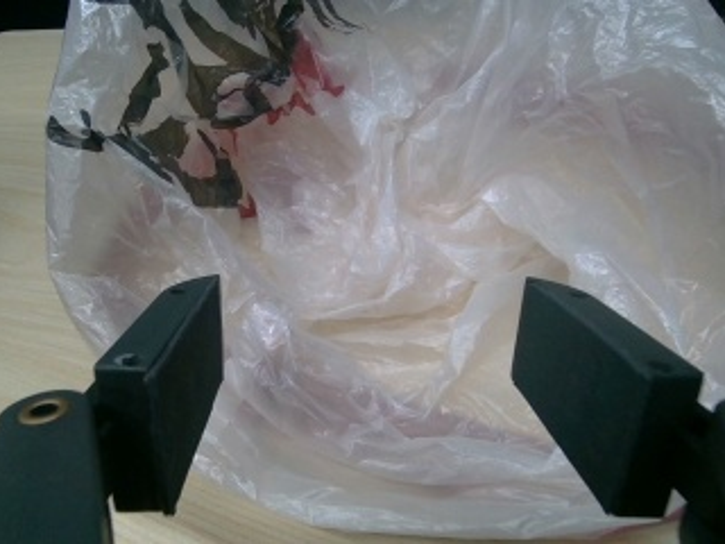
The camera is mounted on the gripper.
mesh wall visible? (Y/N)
N

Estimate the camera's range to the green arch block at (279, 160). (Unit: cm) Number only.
green arch block not visible

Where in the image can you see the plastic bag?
(431, 261)

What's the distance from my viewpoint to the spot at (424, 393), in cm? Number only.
17.4

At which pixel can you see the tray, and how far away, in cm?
tray not found

